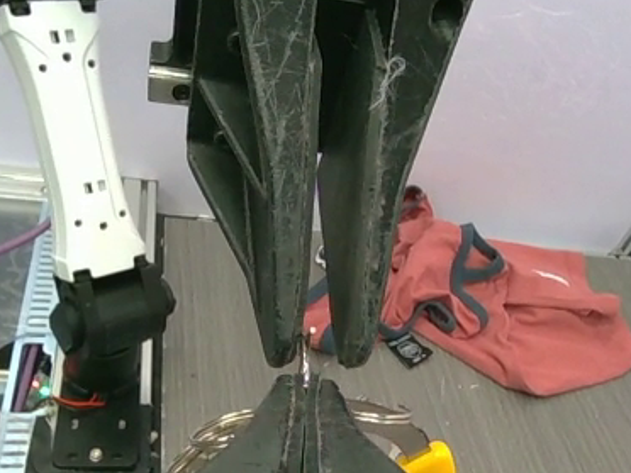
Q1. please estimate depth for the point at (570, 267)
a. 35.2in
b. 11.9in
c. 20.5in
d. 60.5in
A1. a

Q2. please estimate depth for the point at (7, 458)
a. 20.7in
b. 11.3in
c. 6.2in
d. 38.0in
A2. a

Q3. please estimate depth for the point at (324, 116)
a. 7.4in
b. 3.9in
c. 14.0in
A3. a

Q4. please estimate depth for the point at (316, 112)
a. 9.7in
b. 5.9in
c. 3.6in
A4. b

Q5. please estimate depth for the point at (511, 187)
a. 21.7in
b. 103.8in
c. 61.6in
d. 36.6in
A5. d

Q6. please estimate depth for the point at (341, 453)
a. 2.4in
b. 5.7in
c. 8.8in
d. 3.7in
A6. d

